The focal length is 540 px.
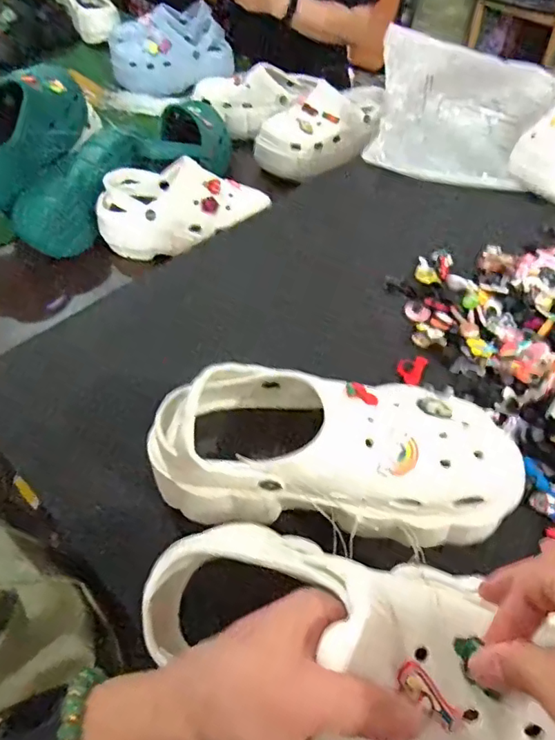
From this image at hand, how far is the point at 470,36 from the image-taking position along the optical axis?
2.381 meters

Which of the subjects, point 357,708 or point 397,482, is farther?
point 397,482

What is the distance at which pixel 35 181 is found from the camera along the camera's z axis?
759 mm

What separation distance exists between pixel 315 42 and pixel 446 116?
2.175 ft

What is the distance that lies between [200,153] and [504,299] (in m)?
0.559

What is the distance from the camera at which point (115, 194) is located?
0.765 m

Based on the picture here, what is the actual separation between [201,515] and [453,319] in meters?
0.326

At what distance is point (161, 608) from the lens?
1.088ft

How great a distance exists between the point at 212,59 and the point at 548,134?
2.547 ft

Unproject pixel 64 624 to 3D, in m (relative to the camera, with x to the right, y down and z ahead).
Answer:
(-0.206, 0.246, 0.524)

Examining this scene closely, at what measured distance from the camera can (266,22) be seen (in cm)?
125.1

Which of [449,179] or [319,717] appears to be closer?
[319,717]

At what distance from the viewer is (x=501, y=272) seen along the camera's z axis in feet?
1.963

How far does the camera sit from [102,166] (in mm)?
796

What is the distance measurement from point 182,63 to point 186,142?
374 mm

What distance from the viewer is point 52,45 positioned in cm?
129.0

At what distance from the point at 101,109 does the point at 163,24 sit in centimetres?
23.1

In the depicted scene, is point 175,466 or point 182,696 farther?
point 175,466

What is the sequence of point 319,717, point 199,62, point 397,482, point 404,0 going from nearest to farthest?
point 319,717 → point 397,482 → point 199,62 → point 404,0

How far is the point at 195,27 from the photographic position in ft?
3.915

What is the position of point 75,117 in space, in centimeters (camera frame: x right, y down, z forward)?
(-29.2, -36.5, 78.1)

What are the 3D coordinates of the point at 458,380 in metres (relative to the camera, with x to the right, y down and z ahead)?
(0.172, 0.010, 0.516)

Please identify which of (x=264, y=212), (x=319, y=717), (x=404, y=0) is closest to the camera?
(x=319, y=717)
